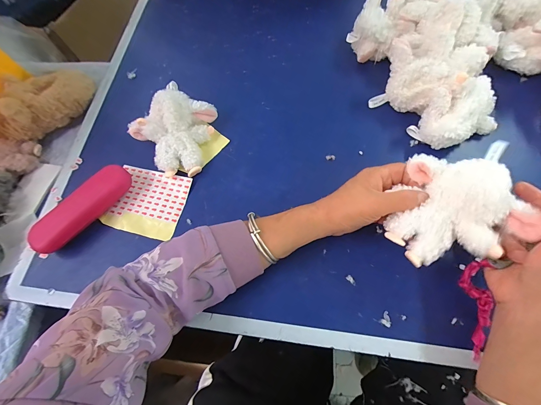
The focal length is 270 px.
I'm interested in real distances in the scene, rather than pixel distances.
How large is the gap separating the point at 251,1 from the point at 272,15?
0.215ft

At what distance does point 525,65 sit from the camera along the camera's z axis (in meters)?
0.416

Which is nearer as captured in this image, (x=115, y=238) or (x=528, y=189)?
(x=528, y=189)

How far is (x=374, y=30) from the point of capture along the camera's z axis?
0.425m

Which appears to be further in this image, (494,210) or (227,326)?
(227,326)

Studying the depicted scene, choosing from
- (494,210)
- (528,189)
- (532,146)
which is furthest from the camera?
(532,146)

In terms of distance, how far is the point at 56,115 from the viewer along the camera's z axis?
1.459 ft

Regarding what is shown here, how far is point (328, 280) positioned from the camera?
0.343 metres

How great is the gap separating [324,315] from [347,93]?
0.360m

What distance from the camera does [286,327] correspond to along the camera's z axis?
325 millimetres

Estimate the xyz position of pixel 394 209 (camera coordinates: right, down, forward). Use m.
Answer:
(0.137, 0.008, 0.293)

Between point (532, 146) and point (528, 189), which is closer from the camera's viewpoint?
point (528, 189)

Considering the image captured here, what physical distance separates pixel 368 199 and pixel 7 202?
0.533 m

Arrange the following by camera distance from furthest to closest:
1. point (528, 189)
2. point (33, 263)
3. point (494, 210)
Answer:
point (33, 263) → point (528, 189) → point (494, 210)

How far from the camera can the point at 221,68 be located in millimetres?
481

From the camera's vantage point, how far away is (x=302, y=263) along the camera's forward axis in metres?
0.347

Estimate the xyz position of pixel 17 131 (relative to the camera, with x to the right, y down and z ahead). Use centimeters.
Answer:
(-41.2, -11.5, 43.3)

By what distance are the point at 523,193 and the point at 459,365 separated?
0.205 metres

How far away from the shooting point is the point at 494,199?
25.7 centimetres

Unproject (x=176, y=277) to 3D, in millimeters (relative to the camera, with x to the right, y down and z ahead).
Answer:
(-101, 80, 283)

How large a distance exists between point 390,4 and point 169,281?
538 millimetres

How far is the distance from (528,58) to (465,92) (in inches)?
6.02

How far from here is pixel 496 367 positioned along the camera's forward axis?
0.854 ft
